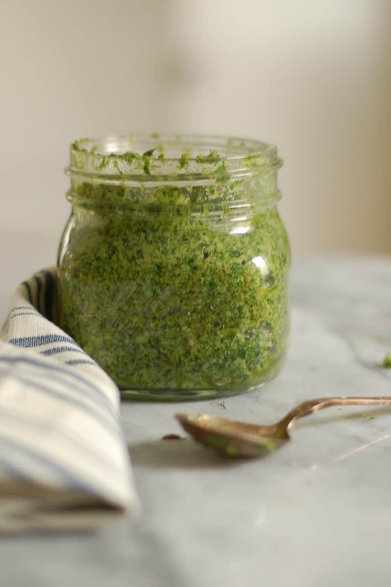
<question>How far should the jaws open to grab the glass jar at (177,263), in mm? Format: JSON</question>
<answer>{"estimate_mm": 94}</answer>
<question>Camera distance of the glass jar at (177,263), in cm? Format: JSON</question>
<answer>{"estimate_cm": 40.9}</answer>
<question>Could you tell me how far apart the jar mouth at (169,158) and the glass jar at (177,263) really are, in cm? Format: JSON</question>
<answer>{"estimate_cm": 5.4}</answer>
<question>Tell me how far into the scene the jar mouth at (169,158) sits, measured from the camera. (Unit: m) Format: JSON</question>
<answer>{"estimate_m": 0.439}</answer>
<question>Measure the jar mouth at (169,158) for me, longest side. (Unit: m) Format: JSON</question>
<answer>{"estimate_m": 0.085}</answer>
